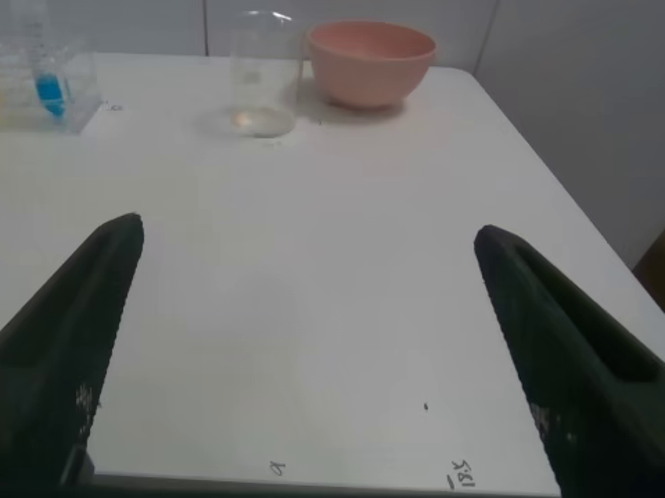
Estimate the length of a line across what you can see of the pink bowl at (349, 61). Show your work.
Actual size ≈ 12.6 cm
Opposite edges: (312, 65), (430, 65)
Size in pixels = 430 - 312 = 118 px
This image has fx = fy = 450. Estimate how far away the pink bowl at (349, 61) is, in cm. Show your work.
Distance from the camera = focal length · actual size / size in pixels = 450 · 12.6 / 118 = 48.1 cm
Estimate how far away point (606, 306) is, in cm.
30.6
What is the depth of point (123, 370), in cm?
25.7
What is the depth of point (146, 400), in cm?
24.3
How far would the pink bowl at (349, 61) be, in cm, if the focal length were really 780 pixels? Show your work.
Distance from the camera = focal length · actual size / size in pixels = 780 · 12.6 / 118 = 83.3 cm
